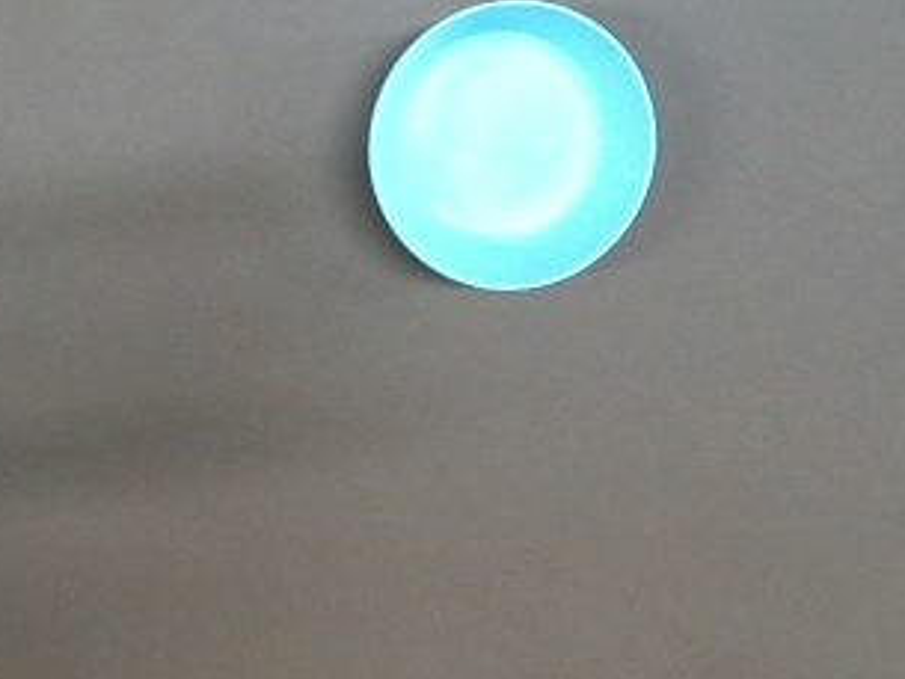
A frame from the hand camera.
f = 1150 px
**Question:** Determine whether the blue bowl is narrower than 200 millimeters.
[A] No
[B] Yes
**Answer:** [B]

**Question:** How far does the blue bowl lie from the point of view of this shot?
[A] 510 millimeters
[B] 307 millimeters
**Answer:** [A]

